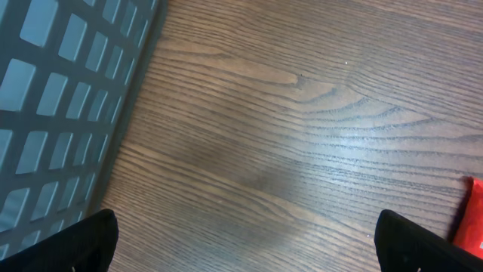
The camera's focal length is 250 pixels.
(1) how far is the hand from the grey basket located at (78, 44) at the finger tips
Tell me briefly.
Solution: 5.6 inches.
(2) how far is the hand from the crinkled orange plastic packet at the finger tips
Tell me briefly.
Solution: 9.1 inches.
